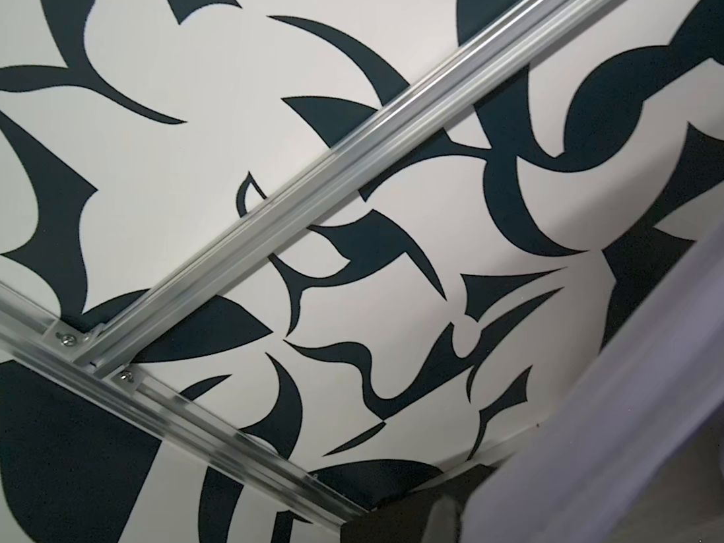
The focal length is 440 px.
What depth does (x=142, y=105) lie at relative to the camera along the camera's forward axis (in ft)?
1.254

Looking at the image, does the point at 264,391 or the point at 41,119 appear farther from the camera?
the point at 264,391

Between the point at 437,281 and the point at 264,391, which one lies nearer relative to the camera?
the point at 437,281

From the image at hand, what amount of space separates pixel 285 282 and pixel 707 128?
42.4 centimetres

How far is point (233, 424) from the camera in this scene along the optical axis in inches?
23.05

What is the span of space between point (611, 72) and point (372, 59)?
19.7cm

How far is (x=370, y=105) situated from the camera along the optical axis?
367 millimetres

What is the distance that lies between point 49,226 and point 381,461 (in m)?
0.439

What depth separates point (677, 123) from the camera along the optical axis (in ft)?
1.152

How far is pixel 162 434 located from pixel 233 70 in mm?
380

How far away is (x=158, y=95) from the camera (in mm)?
377

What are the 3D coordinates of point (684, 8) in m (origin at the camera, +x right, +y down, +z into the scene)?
(0.254, -0.196, 0.306)

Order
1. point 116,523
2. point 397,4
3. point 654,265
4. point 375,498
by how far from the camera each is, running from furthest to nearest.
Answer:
point 375,498, point 116,523, point 654,265, point 397,4

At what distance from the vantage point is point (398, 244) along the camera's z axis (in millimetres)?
438

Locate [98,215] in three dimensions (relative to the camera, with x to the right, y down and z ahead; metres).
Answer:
(-0.216, -0.044, 0.437)

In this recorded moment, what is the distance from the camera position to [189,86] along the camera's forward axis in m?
0.371

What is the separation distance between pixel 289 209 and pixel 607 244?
1.031 feet

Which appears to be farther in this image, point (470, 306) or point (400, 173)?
point (470, 306)

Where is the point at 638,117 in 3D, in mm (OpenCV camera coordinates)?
(245, -129, 352)

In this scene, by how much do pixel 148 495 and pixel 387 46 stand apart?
0.471 meters

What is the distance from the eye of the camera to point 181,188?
0.418 metres

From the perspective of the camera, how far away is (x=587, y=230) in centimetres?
41.4

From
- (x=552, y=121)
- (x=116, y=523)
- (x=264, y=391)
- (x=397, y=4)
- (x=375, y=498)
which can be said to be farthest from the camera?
(x=375, y=498)
